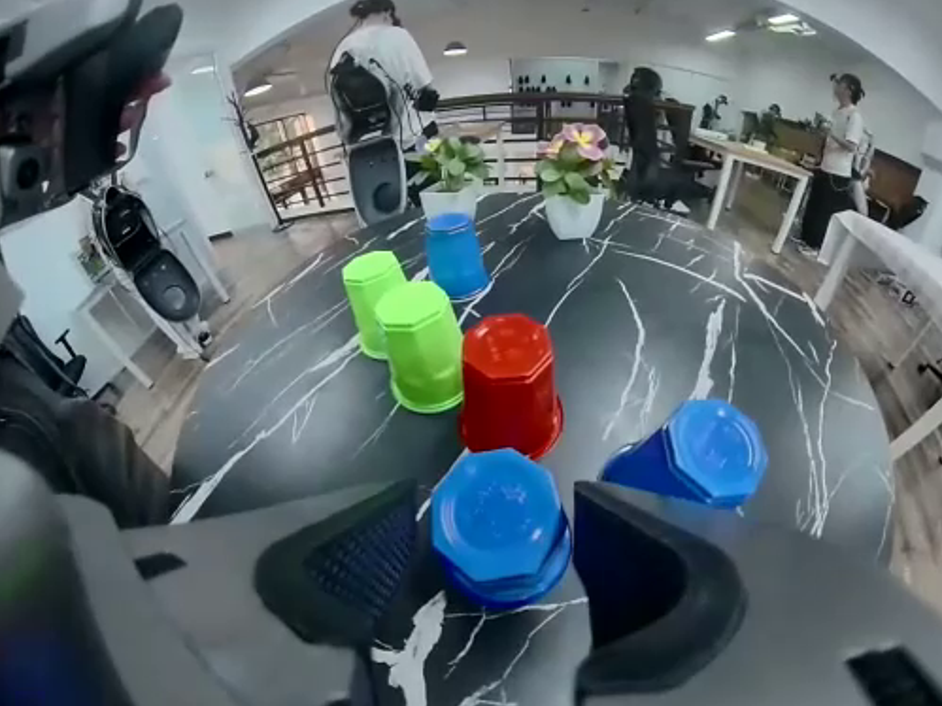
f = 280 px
is the blue cup at pixel (454, 253) over 4 centimetres wide
True or false? Answer: true
From the camera's point of view, which is nearer: the red cup at pixel (512, 406) or the green cup at pixel (416, 316)? Answer: the red cup
Range to the blue cup at pixel (454, 253)? A rough figure will do. Answer: roughly 28 centimetres
Judging from the image, how far is the blue cup at pixel (454, 253) from the green cup at pixel (416, 316)? A rough figure will do. Answer: roughly 13 centimetres
Estimate the physical length of the blue cup at pixel (454, 253) from the picture. A rough figure will do. Answer: roughly 9 centimetres
